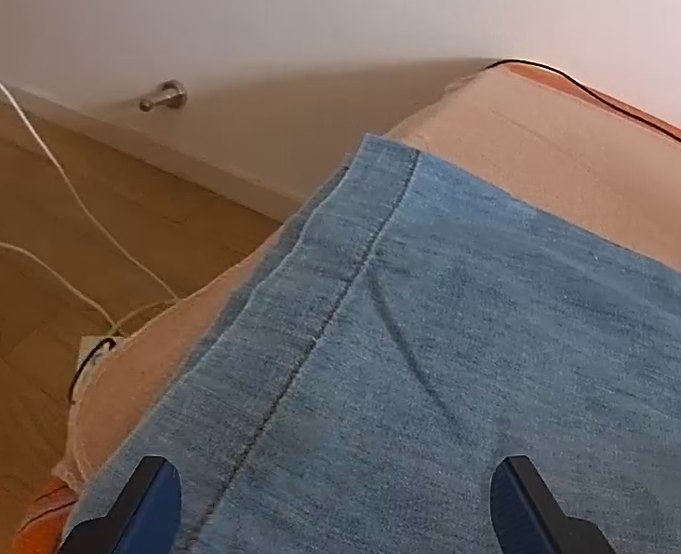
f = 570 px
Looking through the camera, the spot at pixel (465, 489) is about 5.6 inches away.
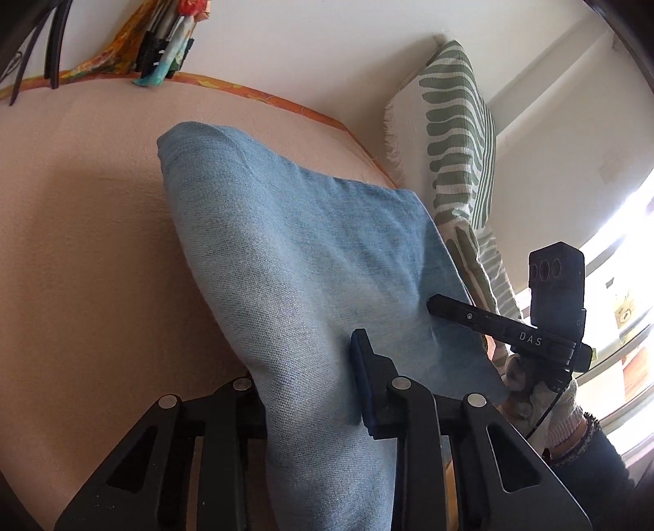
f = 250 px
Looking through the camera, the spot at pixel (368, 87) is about 20.1 inches away.
